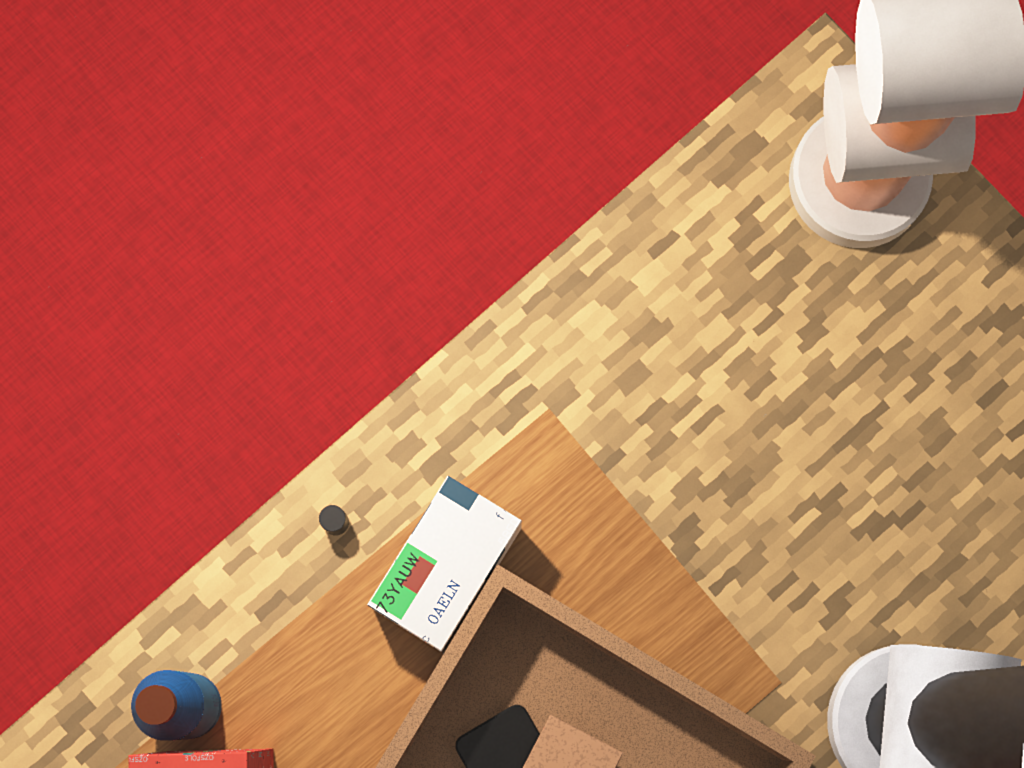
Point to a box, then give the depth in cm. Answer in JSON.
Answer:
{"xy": [445, 564], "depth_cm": 162.5}

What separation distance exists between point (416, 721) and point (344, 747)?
10.1 centimetres

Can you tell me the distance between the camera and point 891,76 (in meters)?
1.38

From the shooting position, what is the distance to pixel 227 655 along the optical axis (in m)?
1.69

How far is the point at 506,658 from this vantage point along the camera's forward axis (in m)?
1.68

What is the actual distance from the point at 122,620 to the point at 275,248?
0.51 meters

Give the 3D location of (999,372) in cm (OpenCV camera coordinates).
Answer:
(42.5, -1.0, 172.6)

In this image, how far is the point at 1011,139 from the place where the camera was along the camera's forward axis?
2.57 m

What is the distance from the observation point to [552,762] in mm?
1600

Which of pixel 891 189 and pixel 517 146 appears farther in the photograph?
pixel 517 146

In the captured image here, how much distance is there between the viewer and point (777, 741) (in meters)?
1.60

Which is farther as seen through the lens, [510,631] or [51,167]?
[51,167]

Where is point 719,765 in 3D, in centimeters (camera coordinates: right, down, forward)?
(17.5, 32.1, 166.6)

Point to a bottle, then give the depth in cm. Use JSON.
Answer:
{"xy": [175, 705], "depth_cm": 152.1}

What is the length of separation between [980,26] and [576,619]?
571 millimetres

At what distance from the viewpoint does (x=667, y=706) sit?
1.67 m

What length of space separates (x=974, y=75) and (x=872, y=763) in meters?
0.59

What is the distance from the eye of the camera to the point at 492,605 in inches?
64.20
